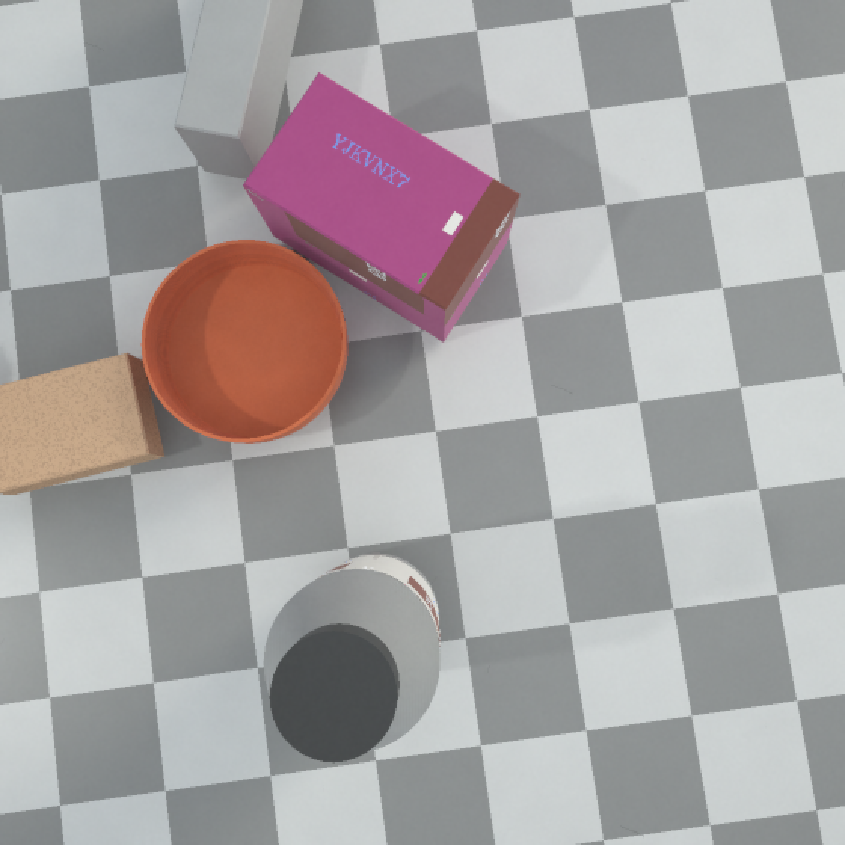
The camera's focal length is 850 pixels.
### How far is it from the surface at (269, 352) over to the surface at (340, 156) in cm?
Around 8.6 centimeters

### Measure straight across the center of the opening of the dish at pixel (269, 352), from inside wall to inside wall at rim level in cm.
Around 7.5 centimeters

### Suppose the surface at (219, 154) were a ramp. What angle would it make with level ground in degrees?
Around 90 degrees

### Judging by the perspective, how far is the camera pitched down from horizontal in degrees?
Around 84 degrees

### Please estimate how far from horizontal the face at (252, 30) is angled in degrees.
Around 1 degree

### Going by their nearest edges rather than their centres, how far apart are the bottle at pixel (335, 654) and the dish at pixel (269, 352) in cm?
Around 5.3 centimeters

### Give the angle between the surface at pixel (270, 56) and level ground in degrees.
Around 90 degrees

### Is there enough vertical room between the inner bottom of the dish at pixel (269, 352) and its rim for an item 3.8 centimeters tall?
No

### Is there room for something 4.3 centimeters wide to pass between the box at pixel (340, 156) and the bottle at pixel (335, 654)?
Yes

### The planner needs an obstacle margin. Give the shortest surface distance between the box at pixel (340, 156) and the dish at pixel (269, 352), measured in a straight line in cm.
Around 0.6 centimeters

